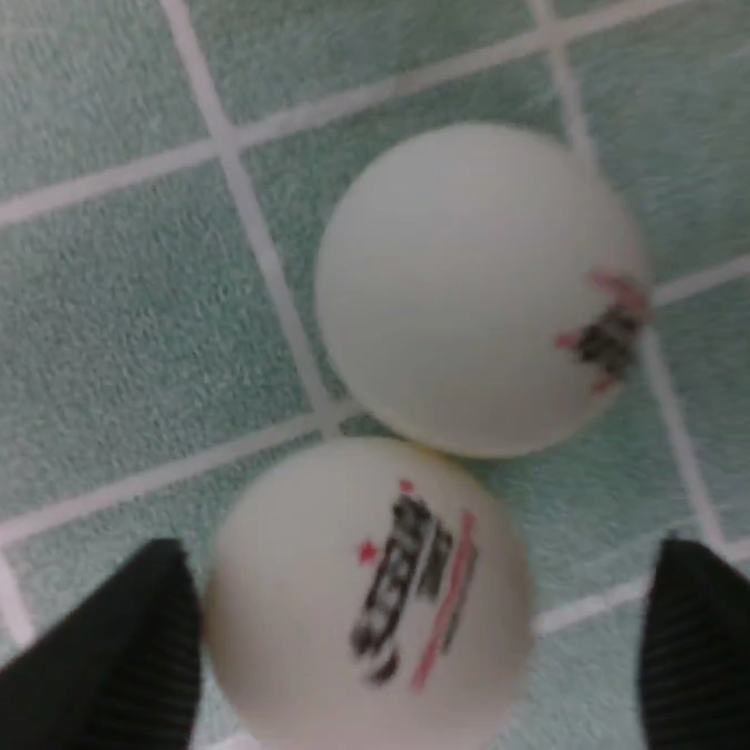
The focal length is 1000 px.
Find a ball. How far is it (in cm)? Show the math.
Location: (367, 599)
Edge pixels: (205, 594), (531, 594)
Size in pixels = 531 - 205 = 326 px
True size ≈ 3.8 cm
Depth = focal length * true size / size in pixels = 1000 * 3.8 / 326 = 11.7 cm
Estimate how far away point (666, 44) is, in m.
0.14
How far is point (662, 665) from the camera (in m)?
0.11
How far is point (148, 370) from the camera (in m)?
0.14
